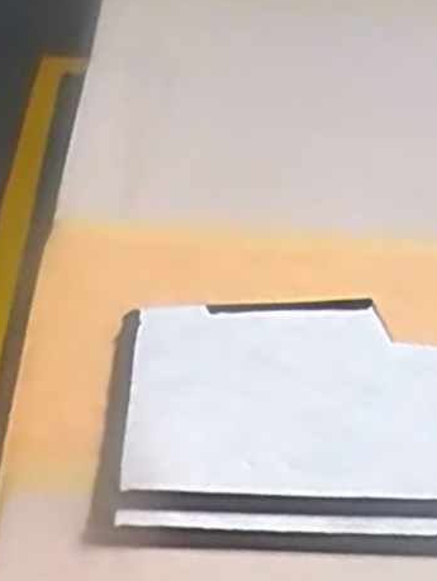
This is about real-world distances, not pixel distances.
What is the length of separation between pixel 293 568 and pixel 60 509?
8.9 cm

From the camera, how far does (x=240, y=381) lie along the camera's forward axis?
40.4 centimetres

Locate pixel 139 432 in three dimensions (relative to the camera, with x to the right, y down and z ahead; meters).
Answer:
(-0.031, 0.057, 0.372)

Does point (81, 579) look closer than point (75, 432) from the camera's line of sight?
Yes

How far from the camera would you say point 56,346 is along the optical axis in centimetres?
41.8

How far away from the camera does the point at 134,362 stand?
412 millimetres

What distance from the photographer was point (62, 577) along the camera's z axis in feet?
1.04

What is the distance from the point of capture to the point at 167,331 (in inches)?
17.00

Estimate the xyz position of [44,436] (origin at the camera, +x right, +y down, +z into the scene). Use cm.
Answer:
(-6.9, 5.8, 37.3)

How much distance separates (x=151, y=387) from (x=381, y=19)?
696mm

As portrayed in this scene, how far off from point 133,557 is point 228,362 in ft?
0.38

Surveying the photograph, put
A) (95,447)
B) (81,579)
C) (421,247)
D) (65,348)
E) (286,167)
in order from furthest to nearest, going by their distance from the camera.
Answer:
1. (286,167)
2. (421,247)
3. (65,348)
4. (95,447)
5. (81,579)

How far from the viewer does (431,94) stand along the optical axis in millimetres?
1027

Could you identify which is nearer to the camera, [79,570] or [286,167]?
[79,570]

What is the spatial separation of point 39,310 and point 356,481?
0.17 m

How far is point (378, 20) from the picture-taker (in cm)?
98.5

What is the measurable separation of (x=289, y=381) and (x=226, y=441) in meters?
0.05

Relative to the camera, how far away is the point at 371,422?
15.21 inches

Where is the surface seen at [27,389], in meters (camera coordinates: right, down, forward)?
(-0.080, 0.042, 0.393)

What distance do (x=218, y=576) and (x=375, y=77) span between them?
0.81 m

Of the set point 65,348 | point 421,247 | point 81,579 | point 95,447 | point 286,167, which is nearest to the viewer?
point 81,579

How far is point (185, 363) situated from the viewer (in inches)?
16.28

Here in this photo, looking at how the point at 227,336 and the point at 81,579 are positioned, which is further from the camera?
the point at 227,336
